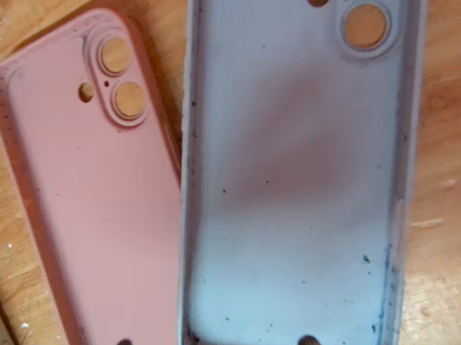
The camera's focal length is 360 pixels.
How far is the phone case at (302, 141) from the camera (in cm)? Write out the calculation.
Actual span ≈ 7.7 cm
Endpoints: (184, 133), (414, 149)
Span in the image = √((414 − 184)² + (149 − 133)²) = 231 px
Distance from the camera = focal length × actual span ÷ span in the image = 360 × 7.7 ÷ 231 = 12.0 cm
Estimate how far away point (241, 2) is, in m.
0.128
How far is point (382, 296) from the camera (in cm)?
12.7
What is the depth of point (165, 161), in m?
0.144
